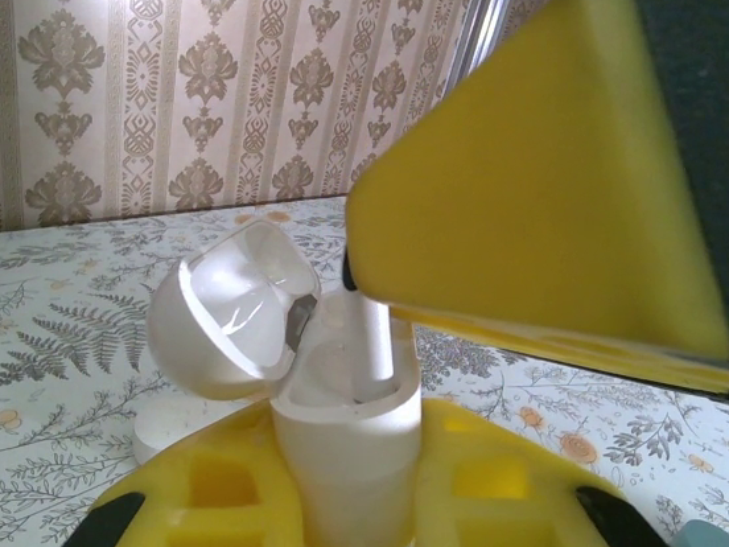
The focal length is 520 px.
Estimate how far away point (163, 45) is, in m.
0.505
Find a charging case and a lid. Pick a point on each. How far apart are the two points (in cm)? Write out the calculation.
Charging case: at (346, 434), depth ≈ 6.3 cm
Lid: at (230, 311), depth ≈ 7.1 cm
Offset across the image ≈ 2.1 cm
Depth offset = 7.1 − 6.3 = 0.8 cm
Total distance = √(offset across the image² + depth offset²) = √(2.1² + 0.8²) = 2.2 cm
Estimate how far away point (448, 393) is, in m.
0.409
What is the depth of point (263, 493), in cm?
6.1
